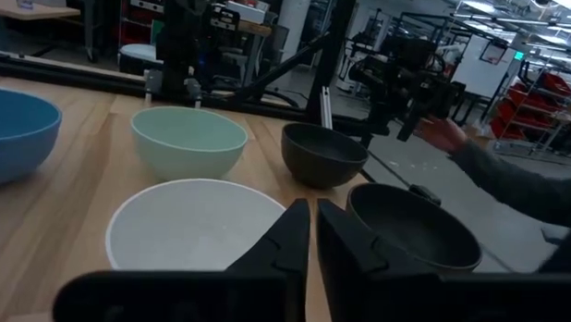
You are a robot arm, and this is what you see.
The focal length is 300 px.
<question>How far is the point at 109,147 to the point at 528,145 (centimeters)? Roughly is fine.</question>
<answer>Just about 635 centimeters.</answer>
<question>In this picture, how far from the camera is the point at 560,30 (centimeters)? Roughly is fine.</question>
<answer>That's 465 centimeters.</answer>
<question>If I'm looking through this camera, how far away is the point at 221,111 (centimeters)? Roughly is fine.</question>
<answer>Close to 76 centimeters.</answer>
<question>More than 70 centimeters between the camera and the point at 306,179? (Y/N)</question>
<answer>N</answer>
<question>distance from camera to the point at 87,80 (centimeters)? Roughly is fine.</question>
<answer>65 centimeters or so.</answer>
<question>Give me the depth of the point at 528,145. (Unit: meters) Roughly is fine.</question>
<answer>The depth is 5.00 meters.</answer>
